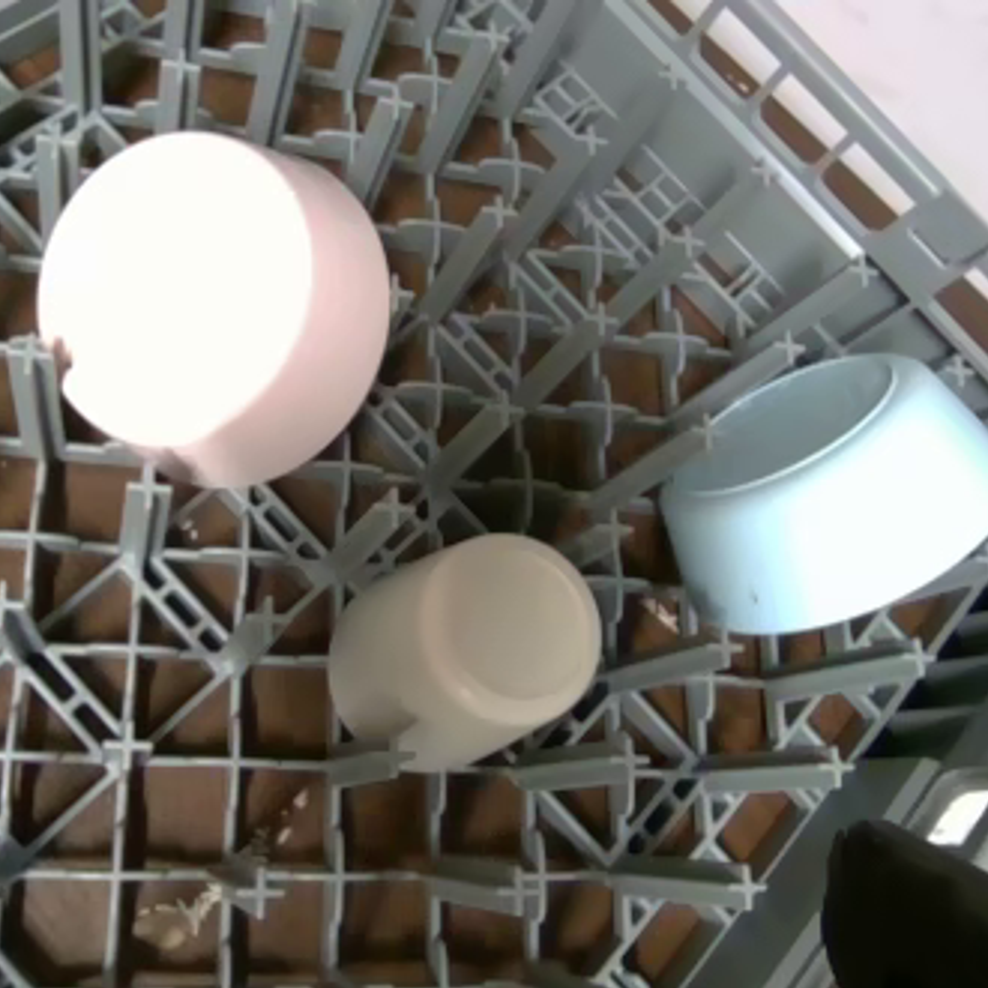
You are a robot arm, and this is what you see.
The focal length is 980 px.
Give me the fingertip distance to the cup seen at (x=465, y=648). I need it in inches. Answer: 7.2 in
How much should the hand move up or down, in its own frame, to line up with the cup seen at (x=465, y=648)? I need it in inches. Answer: 3.0 in down
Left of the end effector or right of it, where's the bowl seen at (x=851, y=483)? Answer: right
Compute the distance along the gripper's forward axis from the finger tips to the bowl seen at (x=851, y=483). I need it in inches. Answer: 8.2 in
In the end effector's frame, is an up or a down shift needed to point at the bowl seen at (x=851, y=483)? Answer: down
